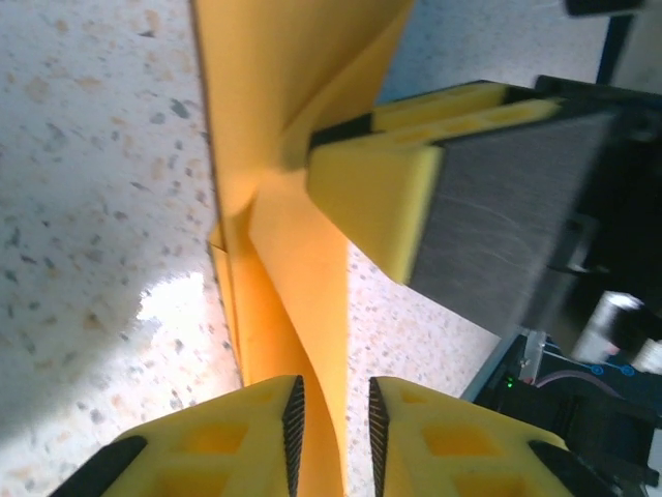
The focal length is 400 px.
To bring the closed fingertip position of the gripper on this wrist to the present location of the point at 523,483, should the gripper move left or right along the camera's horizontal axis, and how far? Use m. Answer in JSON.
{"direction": "right", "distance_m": 0.024}

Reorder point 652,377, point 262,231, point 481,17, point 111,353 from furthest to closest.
1. point 652,377
2. point 481,17
3. point 262,231
4. point 111,353

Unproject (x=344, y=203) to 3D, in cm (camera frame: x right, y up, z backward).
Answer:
(0.4, 1.2, -10.6)

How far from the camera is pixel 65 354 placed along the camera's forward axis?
0.284ft

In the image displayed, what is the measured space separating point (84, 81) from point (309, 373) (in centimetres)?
11.4

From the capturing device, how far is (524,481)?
0.172 ft

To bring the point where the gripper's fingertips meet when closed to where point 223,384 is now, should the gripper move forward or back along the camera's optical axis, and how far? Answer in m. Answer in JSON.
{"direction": "forward", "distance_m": 0.033}

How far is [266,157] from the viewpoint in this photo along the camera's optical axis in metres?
0.115

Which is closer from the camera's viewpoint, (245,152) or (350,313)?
(245,152)

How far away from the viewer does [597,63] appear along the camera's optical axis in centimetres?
49.0

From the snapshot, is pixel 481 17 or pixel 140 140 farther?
pixel 481 17

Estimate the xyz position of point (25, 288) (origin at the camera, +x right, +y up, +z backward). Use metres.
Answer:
(-0.060, -0.008, -0.078)

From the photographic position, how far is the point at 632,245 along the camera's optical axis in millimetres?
96

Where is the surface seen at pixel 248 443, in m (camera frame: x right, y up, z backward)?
(-0.013, -0.030, -0.062)

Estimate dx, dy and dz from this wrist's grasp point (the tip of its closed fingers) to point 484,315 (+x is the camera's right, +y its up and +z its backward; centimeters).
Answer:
(3.9, 1.7, -1.2)

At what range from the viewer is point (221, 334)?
0.120m

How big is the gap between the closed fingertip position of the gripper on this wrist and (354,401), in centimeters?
11.3

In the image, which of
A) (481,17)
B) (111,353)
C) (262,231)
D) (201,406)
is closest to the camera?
(201,406)

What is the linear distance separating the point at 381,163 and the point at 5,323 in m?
0.084

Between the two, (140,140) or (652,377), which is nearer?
(140,140)

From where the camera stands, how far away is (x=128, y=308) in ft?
0.312

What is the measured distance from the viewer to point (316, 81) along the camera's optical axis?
123 millimetres

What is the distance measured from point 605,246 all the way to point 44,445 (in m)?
0.140

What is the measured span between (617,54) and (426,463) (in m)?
0.682

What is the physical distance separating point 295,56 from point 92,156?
0.062 meters

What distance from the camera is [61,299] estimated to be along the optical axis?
0.083 m

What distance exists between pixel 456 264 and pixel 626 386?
721mm
